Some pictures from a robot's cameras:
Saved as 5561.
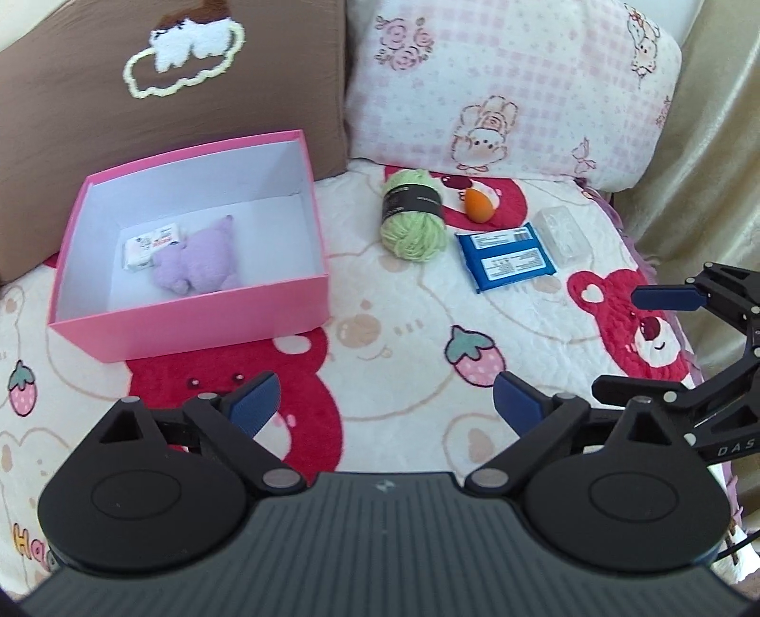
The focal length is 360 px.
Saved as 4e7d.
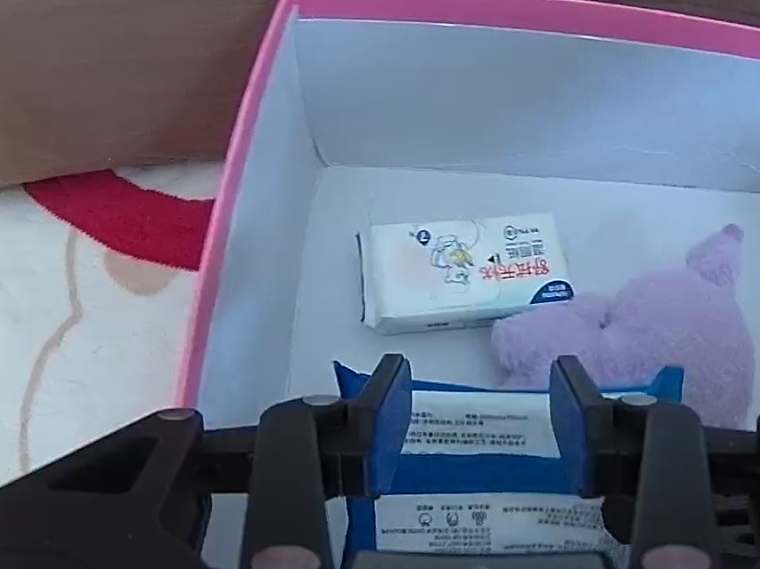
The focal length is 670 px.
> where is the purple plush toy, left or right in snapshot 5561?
Left
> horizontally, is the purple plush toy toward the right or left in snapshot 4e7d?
Right
